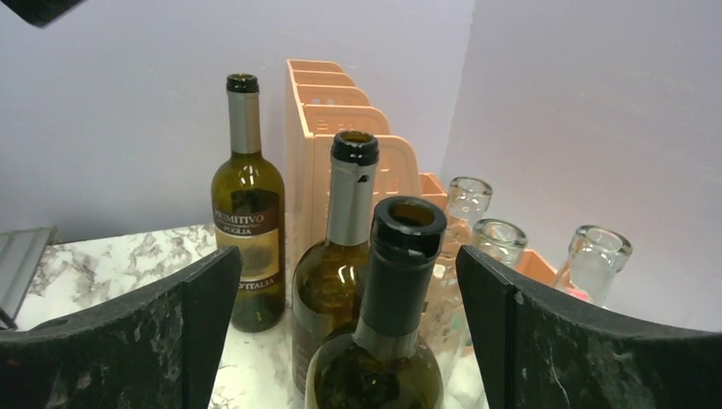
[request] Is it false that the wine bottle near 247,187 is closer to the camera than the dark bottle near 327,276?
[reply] Yes
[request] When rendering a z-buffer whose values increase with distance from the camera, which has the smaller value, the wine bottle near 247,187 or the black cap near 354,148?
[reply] The black cap
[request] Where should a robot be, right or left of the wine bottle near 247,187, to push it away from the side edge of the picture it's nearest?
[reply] Left
